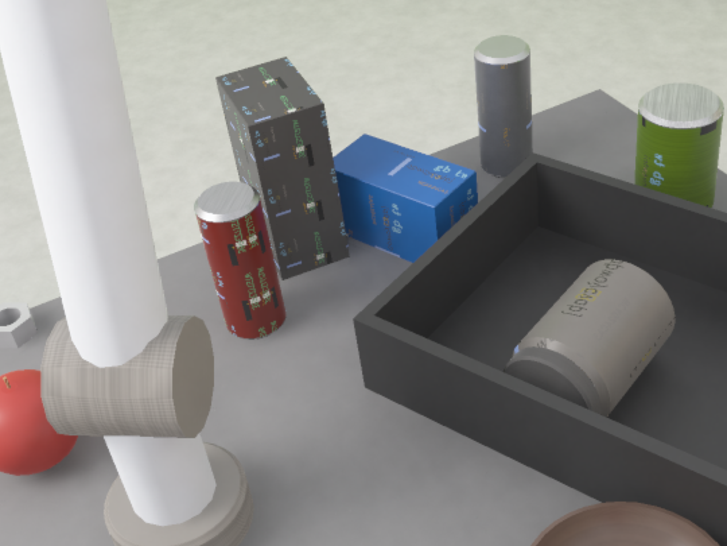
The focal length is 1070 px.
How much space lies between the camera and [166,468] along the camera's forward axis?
70.4 cm

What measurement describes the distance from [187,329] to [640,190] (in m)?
0.427

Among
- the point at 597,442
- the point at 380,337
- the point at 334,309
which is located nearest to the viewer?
the point at 597,442

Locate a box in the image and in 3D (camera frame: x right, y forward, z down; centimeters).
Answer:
(400, 196), at (3.2, 93.6, -6.7)

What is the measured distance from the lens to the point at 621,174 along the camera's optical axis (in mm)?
1047

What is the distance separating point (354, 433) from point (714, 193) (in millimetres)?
412

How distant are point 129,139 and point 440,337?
0.367 m

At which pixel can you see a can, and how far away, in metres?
(241, 259), 0.867 metres

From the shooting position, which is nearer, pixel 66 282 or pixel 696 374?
pixel 66 282

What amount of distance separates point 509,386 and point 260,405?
0.223m

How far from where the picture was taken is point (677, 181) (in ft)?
3.094

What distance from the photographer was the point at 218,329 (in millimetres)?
942

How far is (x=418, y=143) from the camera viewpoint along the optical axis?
2.801m

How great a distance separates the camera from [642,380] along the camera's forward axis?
2.715 feet

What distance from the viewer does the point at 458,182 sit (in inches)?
36.94

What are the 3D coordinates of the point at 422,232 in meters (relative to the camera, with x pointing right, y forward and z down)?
(0.052, 0.945, -0.036)

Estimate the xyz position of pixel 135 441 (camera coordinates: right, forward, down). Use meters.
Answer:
(-0.144, 0.684, 0.107)

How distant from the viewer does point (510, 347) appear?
87.5 centimetres

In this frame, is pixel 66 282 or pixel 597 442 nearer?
pixel 66 282
